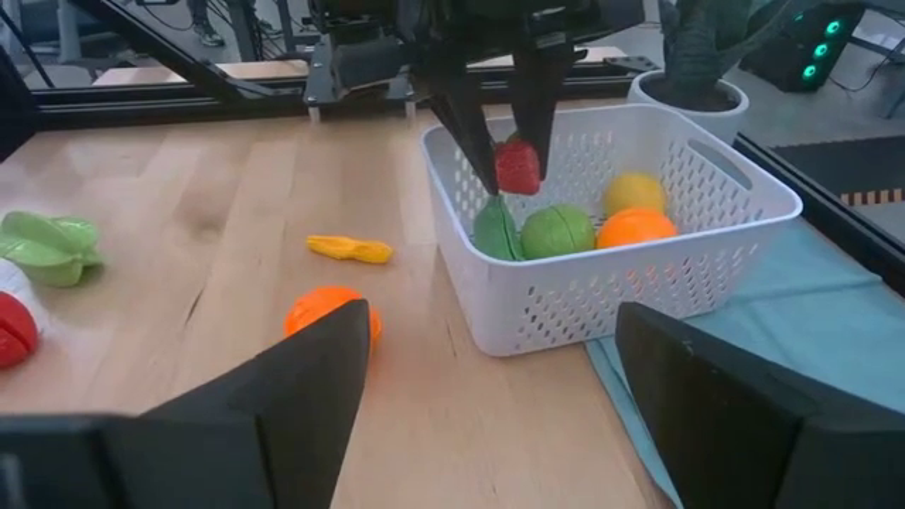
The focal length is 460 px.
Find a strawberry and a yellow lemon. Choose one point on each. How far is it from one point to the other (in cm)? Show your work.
Strawberry: pixel (516, 154), depth ≈ 27.1 cm
Yellow lemon: pixel (637, 191), depth ≈ 34.0 cm
Offset in the image plane ≈ 10.0 cm
Depth offset = 34.0 - 27.1 = 6.9 cm
Distance = sqrt(offset in the image plane^2 + depth offset^2) = sqrt(10.0^2 + 6.9^2) = 12.1 cm
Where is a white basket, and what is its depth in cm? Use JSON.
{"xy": [539, 304], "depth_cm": 24.0}
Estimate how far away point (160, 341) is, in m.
0.282
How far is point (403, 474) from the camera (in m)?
0.224
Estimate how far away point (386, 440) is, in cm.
23.7
